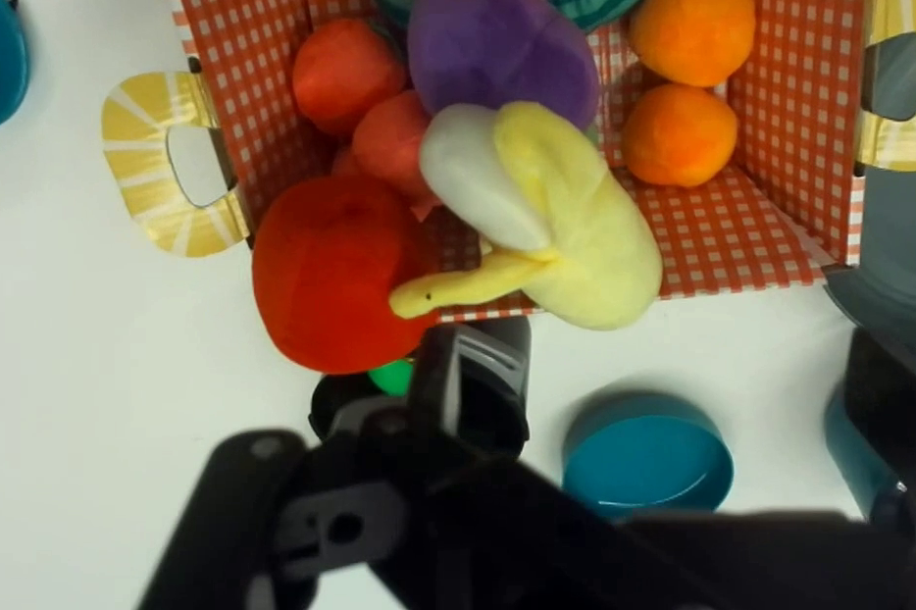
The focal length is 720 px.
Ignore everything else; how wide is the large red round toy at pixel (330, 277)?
7.2 centimeters
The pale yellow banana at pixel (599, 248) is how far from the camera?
26.0 centimeters
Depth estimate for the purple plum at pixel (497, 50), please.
26.0 centimeters
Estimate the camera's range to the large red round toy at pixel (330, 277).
26.5 centimeters
